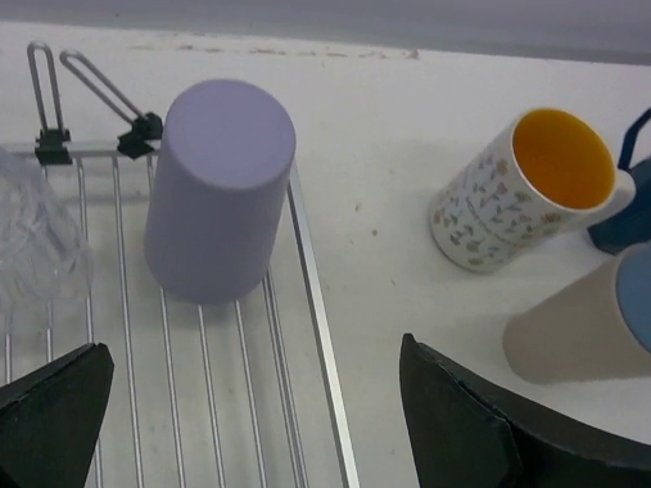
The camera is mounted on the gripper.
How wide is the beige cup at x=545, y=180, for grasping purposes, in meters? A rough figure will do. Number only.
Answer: 0.08
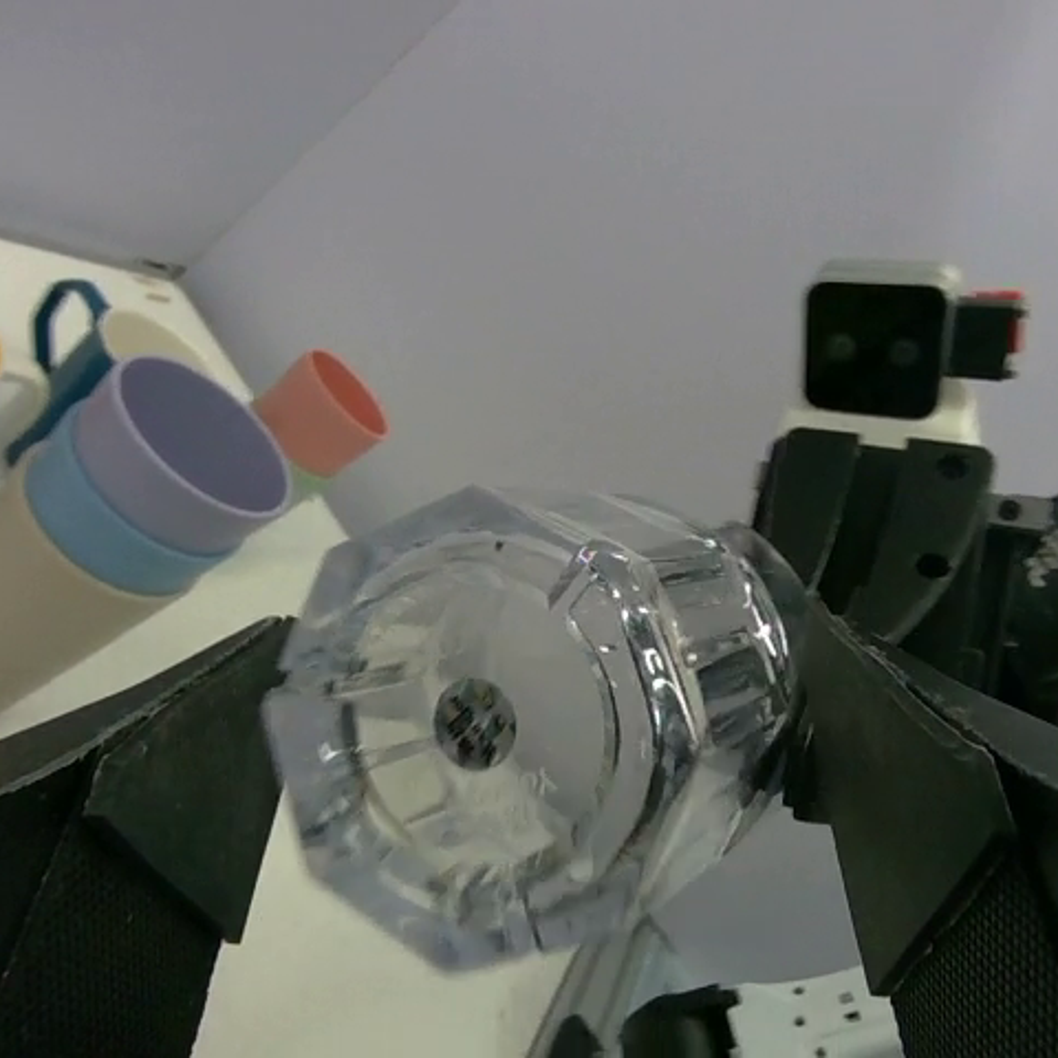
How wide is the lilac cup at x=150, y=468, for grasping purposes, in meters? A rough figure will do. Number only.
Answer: 0.08
